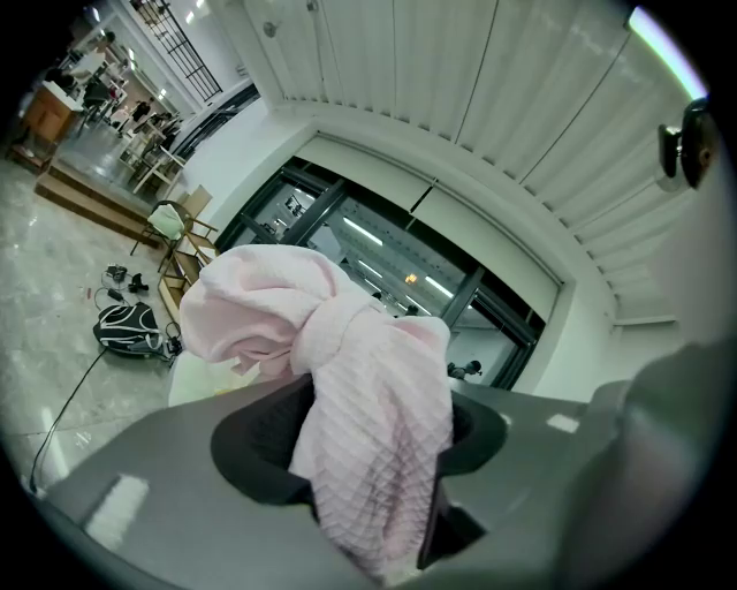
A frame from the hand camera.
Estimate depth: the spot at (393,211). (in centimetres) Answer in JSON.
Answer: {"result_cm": 180}
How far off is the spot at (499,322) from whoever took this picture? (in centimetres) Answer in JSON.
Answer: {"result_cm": 139}
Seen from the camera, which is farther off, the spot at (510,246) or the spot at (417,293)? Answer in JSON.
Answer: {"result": "spot at (417,293)"}
